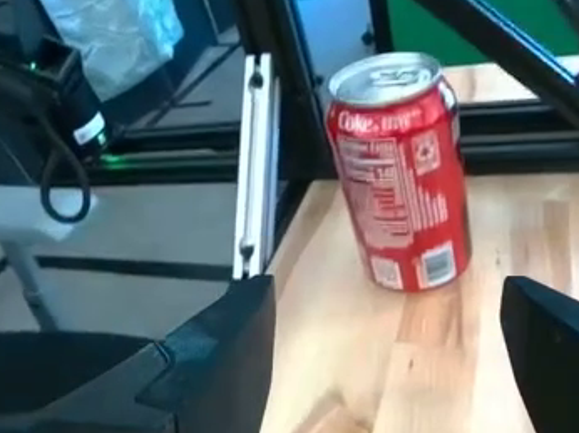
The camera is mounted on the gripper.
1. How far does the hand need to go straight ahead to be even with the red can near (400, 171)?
15.0 cm from the fingertips.
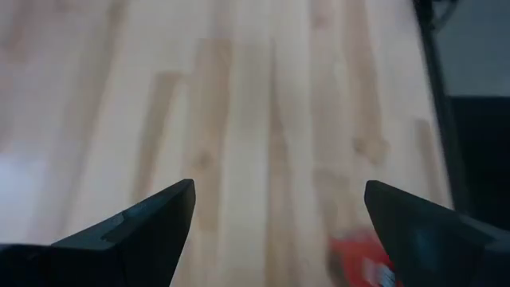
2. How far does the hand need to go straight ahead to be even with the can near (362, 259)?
3.8 cm from the fingertips.
